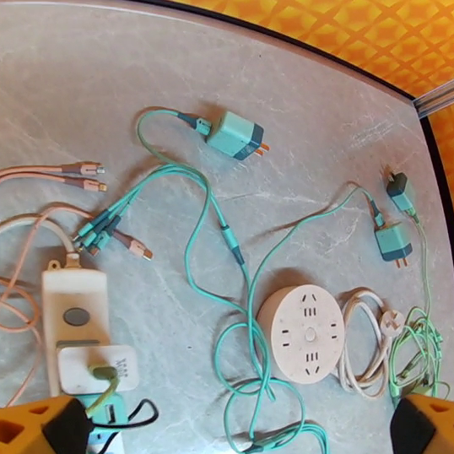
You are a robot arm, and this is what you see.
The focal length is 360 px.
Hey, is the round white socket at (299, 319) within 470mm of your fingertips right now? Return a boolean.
True

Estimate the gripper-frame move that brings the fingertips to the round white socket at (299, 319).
63mm to the right; 138mm down; 204mm forward

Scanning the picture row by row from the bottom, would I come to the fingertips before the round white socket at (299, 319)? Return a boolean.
True

